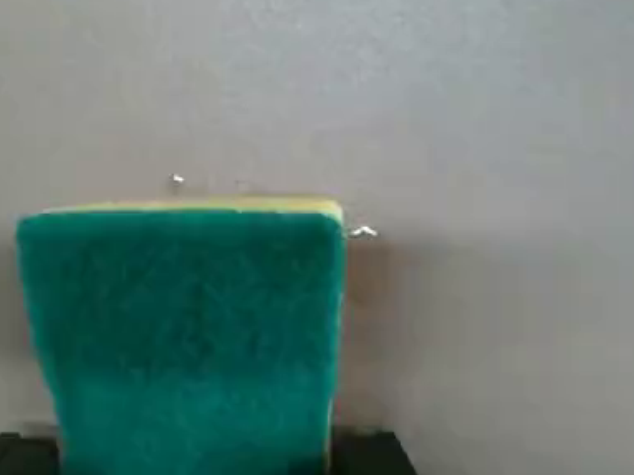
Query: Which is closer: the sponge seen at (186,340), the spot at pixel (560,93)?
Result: sponge seen at (186,340)
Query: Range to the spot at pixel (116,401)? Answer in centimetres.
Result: 13.1
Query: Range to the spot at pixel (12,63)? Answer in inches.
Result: 5.9
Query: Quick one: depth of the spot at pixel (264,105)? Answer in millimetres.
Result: 154
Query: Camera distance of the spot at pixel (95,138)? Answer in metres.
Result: 0.153
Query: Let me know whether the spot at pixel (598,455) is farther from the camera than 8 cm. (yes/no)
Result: yes
